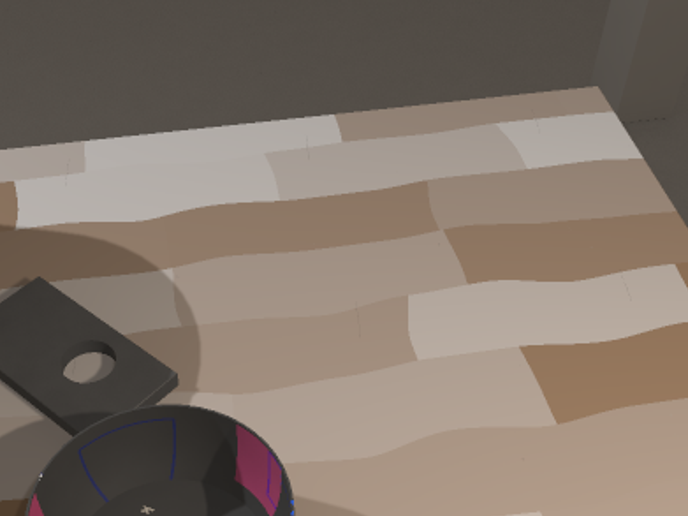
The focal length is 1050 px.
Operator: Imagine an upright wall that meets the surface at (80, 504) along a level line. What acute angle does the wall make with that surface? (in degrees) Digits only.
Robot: 20
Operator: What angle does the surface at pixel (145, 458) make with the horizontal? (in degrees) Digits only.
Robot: 73
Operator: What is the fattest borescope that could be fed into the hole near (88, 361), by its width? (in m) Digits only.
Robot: 0.033
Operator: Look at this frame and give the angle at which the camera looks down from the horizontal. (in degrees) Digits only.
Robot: 44
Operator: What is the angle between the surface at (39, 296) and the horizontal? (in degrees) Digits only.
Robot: 0
